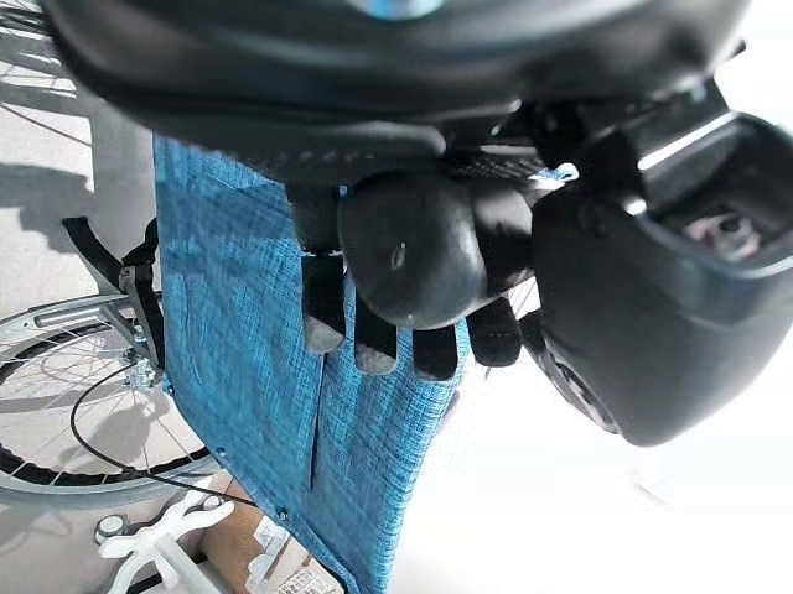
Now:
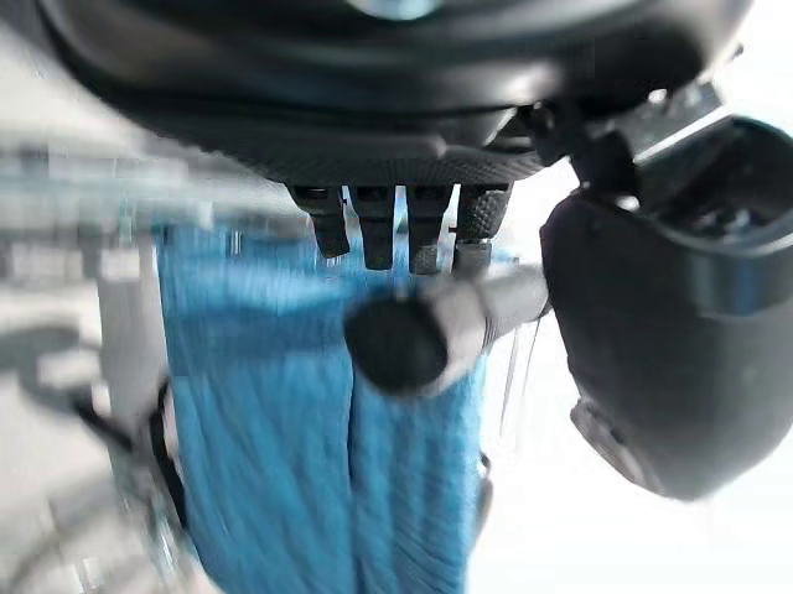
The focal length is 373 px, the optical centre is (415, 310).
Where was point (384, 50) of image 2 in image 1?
on the gripper
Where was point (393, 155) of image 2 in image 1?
on the gripper
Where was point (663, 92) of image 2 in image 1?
on the gripper
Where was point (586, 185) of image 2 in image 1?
on the gripper
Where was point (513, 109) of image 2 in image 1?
on the gripper
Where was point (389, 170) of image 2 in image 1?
on the gripper
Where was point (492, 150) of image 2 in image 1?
on the gripper
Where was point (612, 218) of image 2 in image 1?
on the gripper
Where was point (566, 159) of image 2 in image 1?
on the gripper
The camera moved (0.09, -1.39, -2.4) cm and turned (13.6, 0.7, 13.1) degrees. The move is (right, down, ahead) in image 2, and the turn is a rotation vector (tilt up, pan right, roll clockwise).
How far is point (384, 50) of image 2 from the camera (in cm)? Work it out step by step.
In image 1: it moves with the camera, so can't triangulate
Depth ≈ 4.5 cm
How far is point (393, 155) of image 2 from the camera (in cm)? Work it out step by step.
In image 1: it moves with the camera, so can't triangulate
Depth ≈ 6.5 cm
